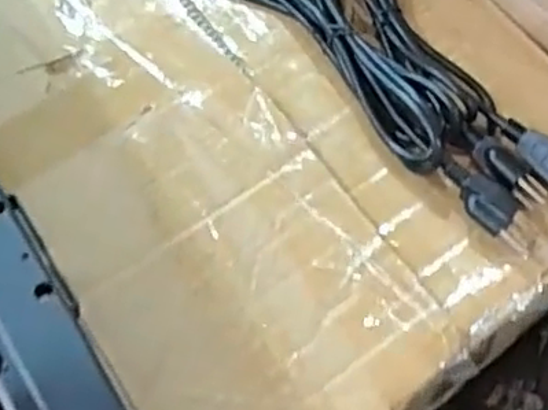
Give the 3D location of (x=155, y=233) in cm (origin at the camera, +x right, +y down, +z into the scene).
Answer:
(-7.0, 1.6, 53.7)

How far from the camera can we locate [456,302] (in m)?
0.500

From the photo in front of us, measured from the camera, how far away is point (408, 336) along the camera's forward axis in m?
0.495

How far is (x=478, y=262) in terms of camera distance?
0.508m

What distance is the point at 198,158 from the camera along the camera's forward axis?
1.826ft

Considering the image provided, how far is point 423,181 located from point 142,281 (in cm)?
18.3

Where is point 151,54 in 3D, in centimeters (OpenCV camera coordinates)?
(-8.2, -10.4, 58.9)

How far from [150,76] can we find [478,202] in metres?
0.233

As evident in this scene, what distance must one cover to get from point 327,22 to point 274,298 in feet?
0.604

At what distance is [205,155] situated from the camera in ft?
1.825

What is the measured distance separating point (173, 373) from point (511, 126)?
25.0cm

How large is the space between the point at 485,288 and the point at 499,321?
0.066ft

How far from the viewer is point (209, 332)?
1.671 ft

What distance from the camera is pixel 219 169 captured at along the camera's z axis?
553 mm

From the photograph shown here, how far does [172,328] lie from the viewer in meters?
0.514

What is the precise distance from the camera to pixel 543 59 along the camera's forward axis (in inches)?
22.06

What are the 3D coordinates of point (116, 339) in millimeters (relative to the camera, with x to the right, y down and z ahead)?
(-88, 75, 516)

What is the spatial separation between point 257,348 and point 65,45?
251 millimetres
